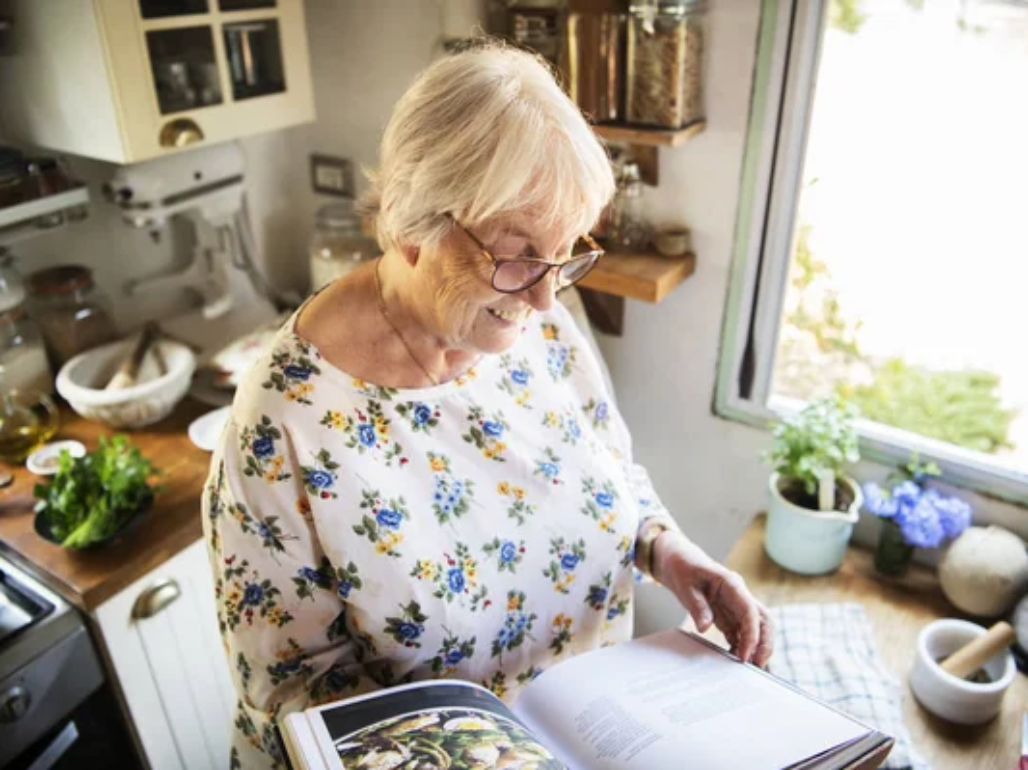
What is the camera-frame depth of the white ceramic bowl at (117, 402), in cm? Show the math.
Opposite edges: (55, 383), (191, 383)
True span across the view ≈ 24.3 cm
Apparent span = 191 - 55 = 136 px
Focal length ≈ 810 px
Depth = focal length * true span / apparent span = 810 * 24.3 / 136 = 144.7 cm
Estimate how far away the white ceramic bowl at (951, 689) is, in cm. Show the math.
Opposite edges: (909, 670), (1017, 670)
True span across the view ≈ 14.2 cm
Apparent span = 1017 - 909 = 108 px
Depth = focal length * true span / apparent span = 810 * 14.2 / 108 = 106.5 cm
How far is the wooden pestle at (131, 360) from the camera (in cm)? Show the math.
Opposite edges: (156, 323), (113, 390)
True span across the view ≈ 14.4 cm
Apparent span = sqrt((156 - 113)^2 + (390 - 323)^2) = 80 px
Depth = focal length * true span / apparent span = 810 * 14.4 / 80 = 145.8 cm
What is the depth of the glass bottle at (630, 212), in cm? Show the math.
Opposite edges: (636, 163), (625, 251)
True span across the view ≈ 15.8 cm
Apparent span = sqrt((636 - 625)^2 + (251 - 163)^2) = 89 px
Depth = focal length * true span / apparent span = 810 * 15.8 / 89 = 143.8 cm
